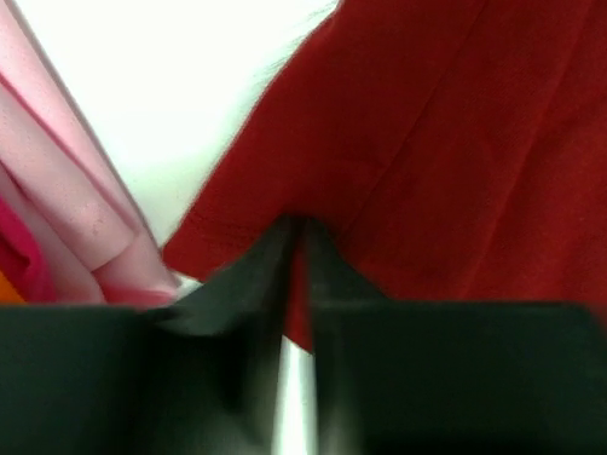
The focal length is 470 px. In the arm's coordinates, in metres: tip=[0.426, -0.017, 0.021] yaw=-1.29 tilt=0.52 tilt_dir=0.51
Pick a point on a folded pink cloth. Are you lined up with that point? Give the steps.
Folded pink cloth: pixel (19, 153)
Where the gripper would land: (299, 226)
Offset right in the image ~ -0.079 m
Offset up in the image ~ 0.025 m
Image right, in the arm's axes = (cos(yaw), sin(yaw)) = (cos(-1.29), sin(-1.29)) = (0.277, -0.961)
Image up, in the arm's axes = (-sin(yaw), cos(yaw)) = (0.961, 0.277)
Move = offset right * image right + offset up * image up = -0.079 * (0.277, -0.961) + 0.025 * (0.961, 0.277) = (0.002, 0.083) m
Goal = tip + move = (0.426, -0.017) + (0.002, 0.083) = (0.428, 0.066) m
Length of the move = sqrt(0.002**2 + 0.083**2) = 0.083 m
Lined up (within 0.02 m)? 0.083 >= 0.02, so no
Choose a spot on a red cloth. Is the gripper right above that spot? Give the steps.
Red cloth: pixel (503, 92)
Where the gripper would land: (299, 226)
Offset right in the image ~ 0.055 m
Offset up in the image ~ 0.045 m
Image right, in the arm's axes = (cos(yaw), sin(yaw)) = (cos(-1.29), sin(-1.29)) = (0.277, -0.961)
Image up, in the arm's axes = (-sin(yaw), cos(yaw)) = (0.961, 0.277)
Move = offset right * image right + offset up * image up = 0.055 * (0.277, -0.961) + 0.045 * (0.961, 0.277) = (0.058, -0.040) m
Goal = tip + move = (0.426, -0.017) + (0.058, -0.040) = (0.484, -0.057) m
Length of the move = sqrt(0.058**2 + (-0.040)**2) = 0.070 m
Lined up (within 0.02 m)? 0.070 >= 0.02, so no
